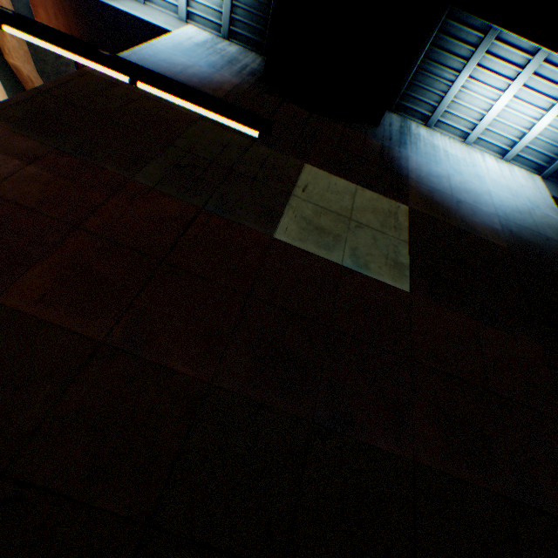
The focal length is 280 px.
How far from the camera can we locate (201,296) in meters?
4.44

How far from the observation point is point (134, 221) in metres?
4.93

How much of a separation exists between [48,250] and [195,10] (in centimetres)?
1197

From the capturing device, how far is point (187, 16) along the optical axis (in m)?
10.9

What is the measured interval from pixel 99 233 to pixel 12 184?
175cm

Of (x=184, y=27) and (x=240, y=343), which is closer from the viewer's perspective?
(x=240, y=343)

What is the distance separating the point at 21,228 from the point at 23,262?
2.22 feet

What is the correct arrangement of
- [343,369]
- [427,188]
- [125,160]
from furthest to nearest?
[427,188], [125,160], [343,369]

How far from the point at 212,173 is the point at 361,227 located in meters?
3.60

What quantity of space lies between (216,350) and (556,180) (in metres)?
15.7

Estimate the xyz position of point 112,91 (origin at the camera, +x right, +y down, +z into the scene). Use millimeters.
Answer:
(-4177, -4701, 6980)

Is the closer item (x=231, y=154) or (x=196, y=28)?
(x=231, y=154)

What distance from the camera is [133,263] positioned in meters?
4.46

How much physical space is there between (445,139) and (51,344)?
1372 centimetres

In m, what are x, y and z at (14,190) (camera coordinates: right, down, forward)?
(-4.40, -1.47, 4.64)

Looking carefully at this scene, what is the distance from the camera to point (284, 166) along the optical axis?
7086 millimetres

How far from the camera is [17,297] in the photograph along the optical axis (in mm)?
3725

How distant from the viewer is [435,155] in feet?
32.6

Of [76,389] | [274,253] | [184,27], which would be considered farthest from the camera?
[184,27]

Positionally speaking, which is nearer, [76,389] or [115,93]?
[76,389]

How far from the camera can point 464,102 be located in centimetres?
1066

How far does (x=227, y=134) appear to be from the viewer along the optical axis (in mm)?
7238

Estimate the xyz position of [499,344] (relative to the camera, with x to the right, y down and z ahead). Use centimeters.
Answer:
(437, 131, 554)
